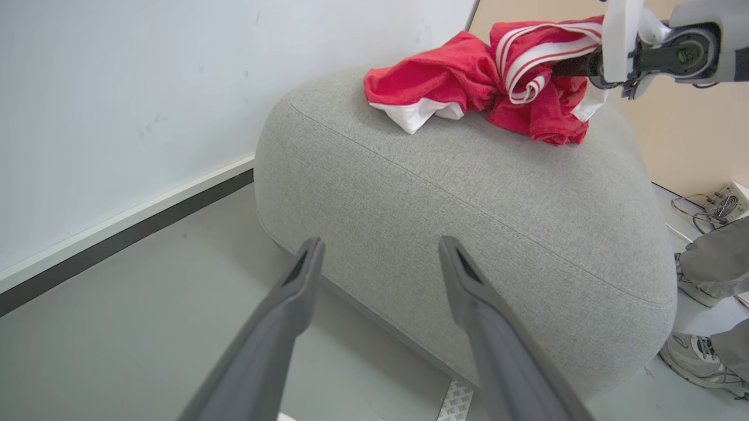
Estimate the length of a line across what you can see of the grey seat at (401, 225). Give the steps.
Real span ≈ 54.0 cm
Opposite edges: (255, 206), (672, 261)
Apparent span = √((672 - 255)² + (261 - 206)²) = 421 px
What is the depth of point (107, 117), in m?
0.392
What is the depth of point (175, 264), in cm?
51.8
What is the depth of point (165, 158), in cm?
50.0
